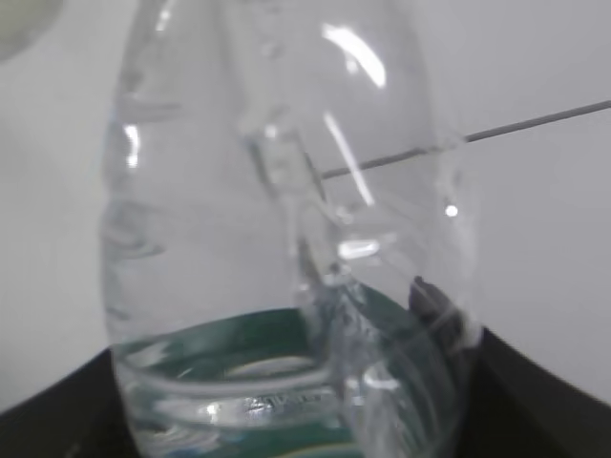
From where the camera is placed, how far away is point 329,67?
0.31 m

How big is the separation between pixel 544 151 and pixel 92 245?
0.28m

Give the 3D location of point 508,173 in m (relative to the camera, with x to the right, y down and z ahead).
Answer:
(0.127, -0.024, 0.299)

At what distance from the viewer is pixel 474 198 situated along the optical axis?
1.002 ft

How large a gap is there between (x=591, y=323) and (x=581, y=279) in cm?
2.7

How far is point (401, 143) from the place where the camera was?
31.2 cm

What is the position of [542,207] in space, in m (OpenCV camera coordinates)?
(0.146, -0.003, 0.294)

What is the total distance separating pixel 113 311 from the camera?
0.28 metres

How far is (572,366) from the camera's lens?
289mm

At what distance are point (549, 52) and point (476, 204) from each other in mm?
103

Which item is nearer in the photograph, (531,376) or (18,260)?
(531,376)

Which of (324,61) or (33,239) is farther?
(324,61)

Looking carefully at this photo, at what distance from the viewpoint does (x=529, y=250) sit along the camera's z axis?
296 mm

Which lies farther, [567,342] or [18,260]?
[567,342]

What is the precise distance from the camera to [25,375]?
0.680 ft

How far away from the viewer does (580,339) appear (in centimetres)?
28.8

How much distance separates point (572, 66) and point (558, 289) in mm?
137
